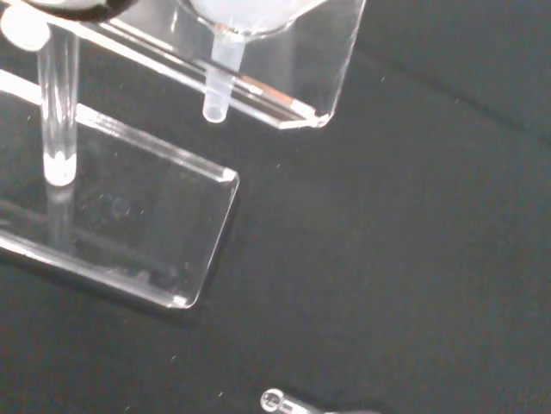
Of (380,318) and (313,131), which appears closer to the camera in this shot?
(380,318)

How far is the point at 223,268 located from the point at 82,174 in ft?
0.334

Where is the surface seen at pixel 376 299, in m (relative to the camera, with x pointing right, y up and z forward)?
(0.066, -0.062, 0.355)

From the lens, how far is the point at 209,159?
1.159 ft

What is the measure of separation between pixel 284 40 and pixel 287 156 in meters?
0.217

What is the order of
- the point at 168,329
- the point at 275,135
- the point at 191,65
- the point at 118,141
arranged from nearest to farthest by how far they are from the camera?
the point at 191,65 < the point at 168,329 < the point at 118,141 < the point at 275,135

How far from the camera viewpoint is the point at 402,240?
38.3 centimetres

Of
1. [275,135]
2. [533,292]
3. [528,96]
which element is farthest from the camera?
[528,96]

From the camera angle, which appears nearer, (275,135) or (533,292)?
(275,135)

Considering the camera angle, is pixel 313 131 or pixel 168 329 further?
pixel 313 131

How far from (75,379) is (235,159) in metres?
0.168

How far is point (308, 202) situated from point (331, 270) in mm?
50

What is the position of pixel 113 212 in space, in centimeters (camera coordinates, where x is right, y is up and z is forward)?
(-9.8, -0.3, 31.4)

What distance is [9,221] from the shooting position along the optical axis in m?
0.292

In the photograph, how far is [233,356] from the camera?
306 mm

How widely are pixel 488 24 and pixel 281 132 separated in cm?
28.0

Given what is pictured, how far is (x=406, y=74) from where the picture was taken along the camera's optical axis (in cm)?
45.6

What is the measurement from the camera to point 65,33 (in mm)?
194

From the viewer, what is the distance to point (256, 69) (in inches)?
6.08

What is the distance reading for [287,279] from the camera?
33.8cm

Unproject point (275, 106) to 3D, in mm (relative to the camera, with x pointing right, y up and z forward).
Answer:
(-1, 30, 154)

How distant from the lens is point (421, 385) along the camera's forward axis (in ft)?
1.118

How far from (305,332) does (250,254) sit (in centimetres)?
5.9
